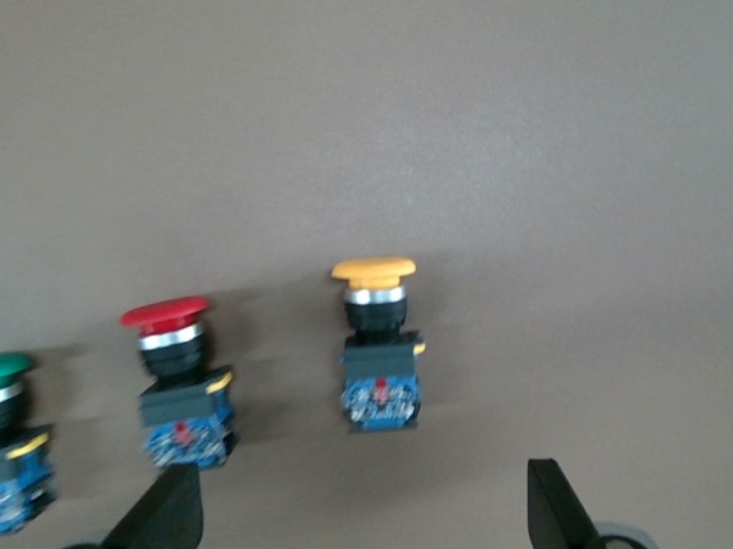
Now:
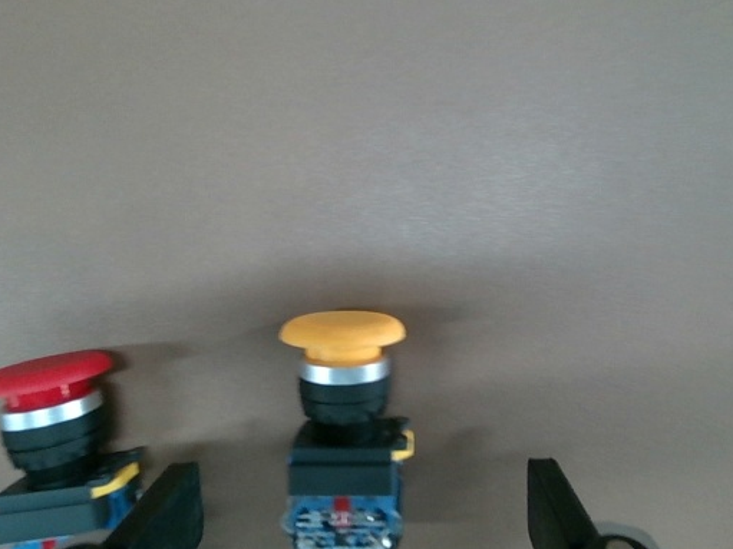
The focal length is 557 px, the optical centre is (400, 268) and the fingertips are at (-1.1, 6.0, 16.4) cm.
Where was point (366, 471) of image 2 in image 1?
[396, 361]
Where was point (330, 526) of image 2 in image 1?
[373, 400]
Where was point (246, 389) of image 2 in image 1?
[301, 318]
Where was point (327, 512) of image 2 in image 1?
[371, 389]
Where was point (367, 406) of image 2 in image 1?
[394, 317]
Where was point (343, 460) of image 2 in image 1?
[380, 355]
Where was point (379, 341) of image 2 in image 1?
[399, 272]
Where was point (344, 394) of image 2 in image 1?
[378, 310]
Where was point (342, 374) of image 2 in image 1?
[375, 296]
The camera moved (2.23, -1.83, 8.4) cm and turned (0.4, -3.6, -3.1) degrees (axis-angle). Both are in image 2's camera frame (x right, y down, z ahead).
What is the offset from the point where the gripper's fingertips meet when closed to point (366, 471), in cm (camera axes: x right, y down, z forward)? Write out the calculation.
Match in image 1: (396, 361)
Lens distortion: small
With the camera's turn undone = (396, 361) rotated by (-0.4, 3.6, 3.1) degrees = (426, 366)
Parallax in y = 366 - 471 = -105 px
Pixels from centre = 366 - 268 = 98 px
Depth = (focal length × move down - pixels from centre × move ahead) / parallax = (557 × (-1.83) - 98 × 8.4) / (-105) = (-1019.31 - 823.2) / (-105) = -1842.51 / (-105) = 17.5 cm
Right of the camera = (x - centre x) × depth / focal length = (366 - 400) × 17.5 / 557 = -1.1 cm
Down from the camera = (y - centre y) × depth / focal length = (471 - 268) × 17.5 / 557 = 6.4 cm
From the fingertips = (right, down, depth) - fingertips = (-1.1, 6.4, 17.5) - (-1.1, 6.0, 16.4) = (0.0, 0.4, 1.1) cm
Between the fingers? maybe
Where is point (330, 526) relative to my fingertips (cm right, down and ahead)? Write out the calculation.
Match in image 1: (373, 400)
Lens distortion: small
With the camera's turn undone = (373, 400) rotated by (-0.4, 3.6, 3.1) degrees = (401, 403)
Parallax in y = 403 - 526 = -123 px
Pixels from centre = 403 - 268 = 135 px
Depth = (focal length × move down - pixels from centre × move ahead) / parallax = (557 × (-1.83) - 135 × 8.4) / (-123) = (-1019.31 - 1134) / (-123) = -2153.31 / (-123) = 17.5 cm
Right of the camera = (x - centre x) × depth / focal length = (330 - 400) × 17.5 / 557 = -2.2 cm
Down from the camera = (y - centre y) × depth / focal length = (526 - 268) × 17.5 / 557 = 8.1 cm
From the fingertips = (right, down, depth) - fingertips = (-2.2, 8.1, 17.5) - (-1.1, 6.0, 16.4) = (-1.1, 2.1, 1.1) cm
Between the fingers? no
